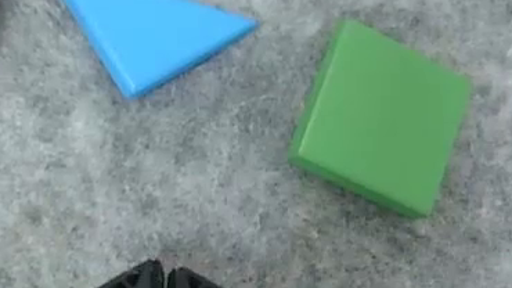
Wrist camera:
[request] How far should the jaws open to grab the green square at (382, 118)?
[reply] 3.6 cm.
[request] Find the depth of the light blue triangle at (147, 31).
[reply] 13.7 cm.
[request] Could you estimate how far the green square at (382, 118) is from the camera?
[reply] 14.4 cm.
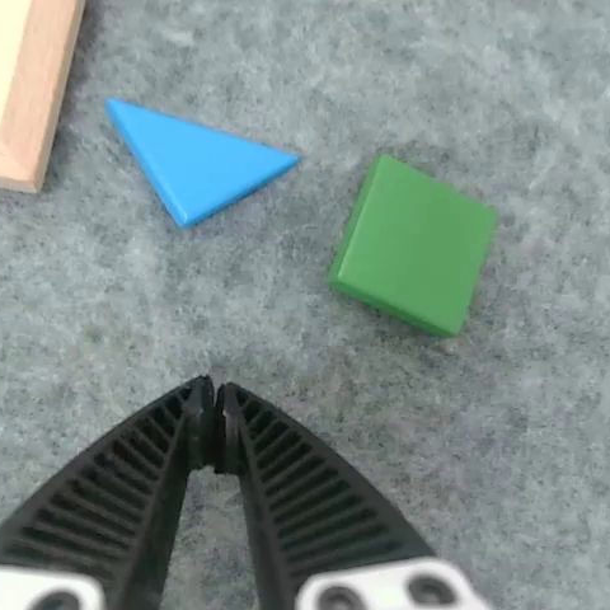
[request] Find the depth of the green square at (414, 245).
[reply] 14.3 cm.
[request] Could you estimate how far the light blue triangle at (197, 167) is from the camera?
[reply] 13.5 cm.
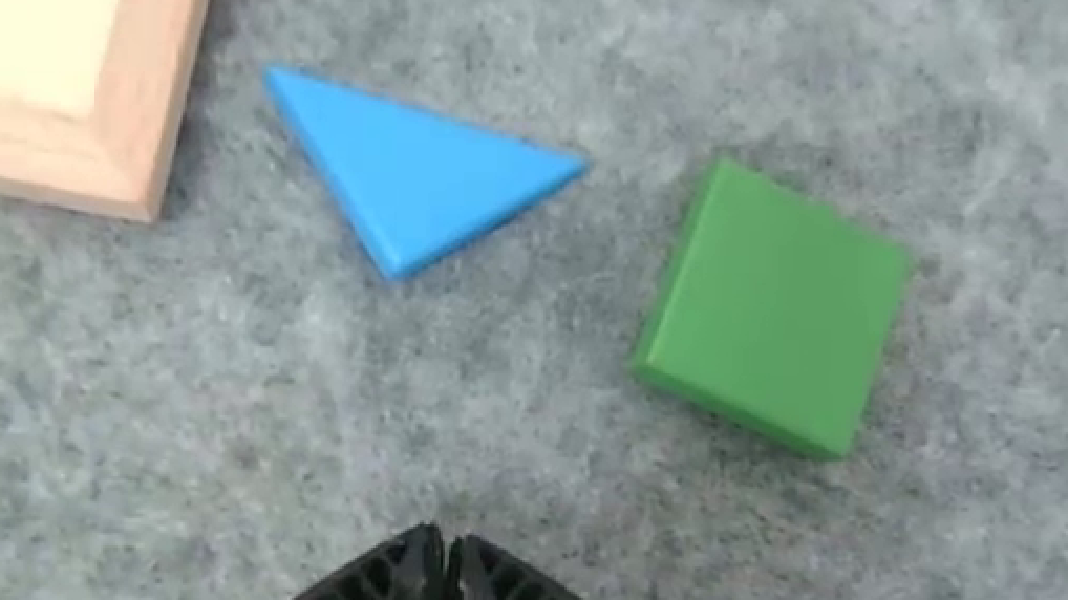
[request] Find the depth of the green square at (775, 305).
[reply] 14.4 cm.
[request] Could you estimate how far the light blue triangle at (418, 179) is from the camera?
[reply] 13.7 cm.
